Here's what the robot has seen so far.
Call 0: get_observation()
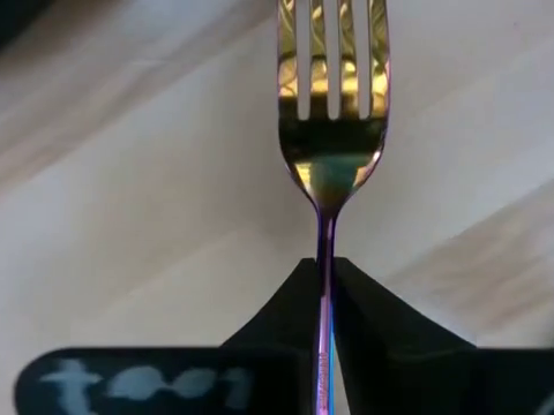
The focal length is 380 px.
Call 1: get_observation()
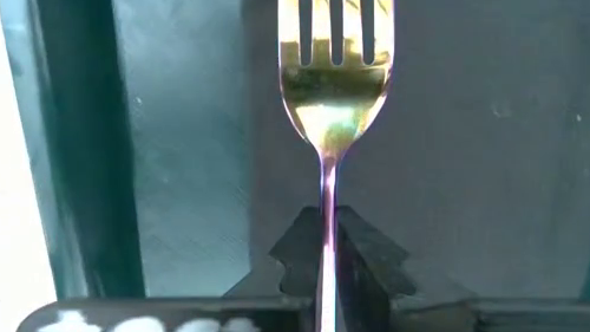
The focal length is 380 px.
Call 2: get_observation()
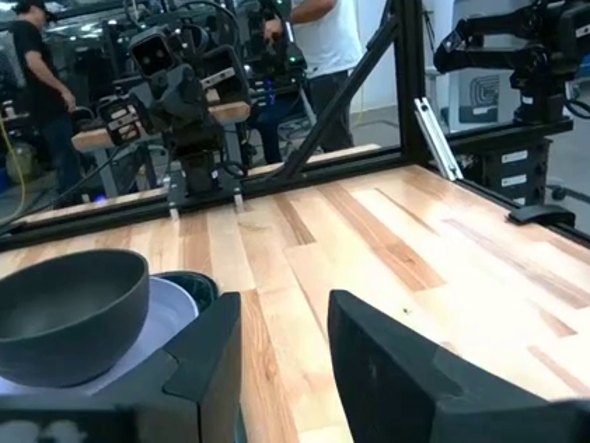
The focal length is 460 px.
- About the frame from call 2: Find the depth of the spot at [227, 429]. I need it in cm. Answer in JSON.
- {"estimate_cm": 7.7}
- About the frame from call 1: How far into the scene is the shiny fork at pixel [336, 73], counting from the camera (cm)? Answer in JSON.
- {"estimate_cm": 10.0}
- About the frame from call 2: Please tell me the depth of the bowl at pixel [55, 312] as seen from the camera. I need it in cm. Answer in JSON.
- {"estimate_cm": 39.6}
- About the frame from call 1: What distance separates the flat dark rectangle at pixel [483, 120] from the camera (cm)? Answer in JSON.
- {"estimate_cm": 12.8}
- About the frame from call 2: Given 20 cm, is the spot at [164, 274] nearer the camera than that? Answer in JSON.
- {"estimate": false}
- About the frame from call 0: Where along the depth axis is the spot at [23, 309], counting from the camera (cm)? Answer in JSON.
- {"estimate_cm": 12.9}
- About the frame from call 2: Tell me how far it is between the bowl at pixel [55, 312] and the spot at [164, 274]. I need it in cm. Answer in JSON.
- {"estimate_cm": 12.1}
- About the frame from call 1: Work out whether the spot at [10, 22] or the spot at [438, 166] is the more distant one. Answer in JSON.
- {"estimate": "spot at [438, 166]"}
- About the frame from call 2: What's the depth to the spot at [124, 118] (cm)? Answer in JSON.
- {"estimate_cm": 55.8}
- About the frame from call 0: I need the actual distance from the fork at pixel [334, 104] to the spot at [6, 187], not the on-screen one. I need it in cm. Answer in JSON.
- {"estimate_cm": 10.0}
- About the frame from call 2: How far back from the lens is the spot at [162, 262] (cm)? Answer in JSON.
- {"estimate_cm": 56.6}
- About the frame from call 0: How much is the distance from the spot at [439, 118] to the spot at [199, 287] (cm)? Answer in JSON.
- {"estimate_cm": 9.8}
